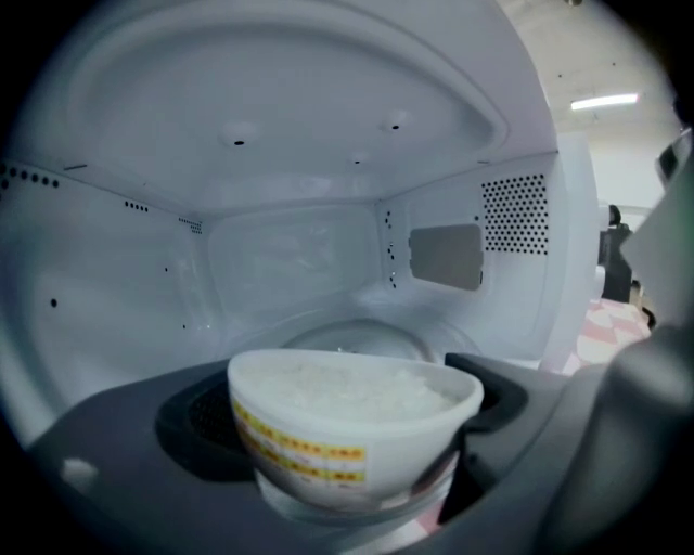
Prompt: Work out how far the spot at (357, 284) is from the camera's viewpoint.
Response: I'd estimate 298 mm.

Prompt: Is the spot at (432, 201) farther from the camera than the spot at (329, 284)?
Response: no

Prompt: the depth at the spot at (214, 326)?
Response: Somewhere near 183 mm.

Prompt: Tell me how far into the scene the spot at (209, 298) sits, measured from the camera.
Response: About 184 mm.

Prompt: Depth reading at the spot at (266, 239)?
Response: 226 mm, roughly.

